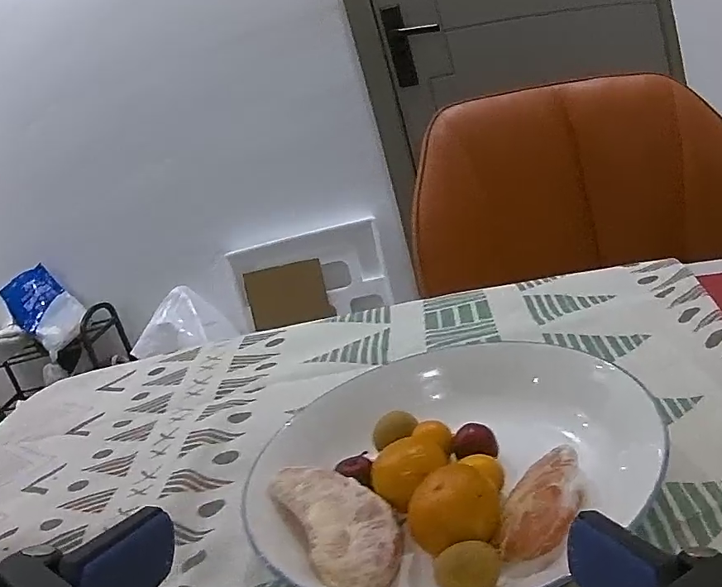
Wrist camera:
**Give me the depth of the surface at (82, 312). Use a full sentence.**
In camera coordinates, the surface at (82, 312) has a depth of 1.93 m.

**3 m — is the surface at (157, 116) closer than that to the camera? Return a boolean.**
True

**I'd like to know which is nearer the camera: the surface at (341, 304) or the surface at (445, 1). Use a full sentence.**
In the depth comparison of the surface at (341, 304) and the surface at (445, 1), the closer one is the surface at (445, 1).

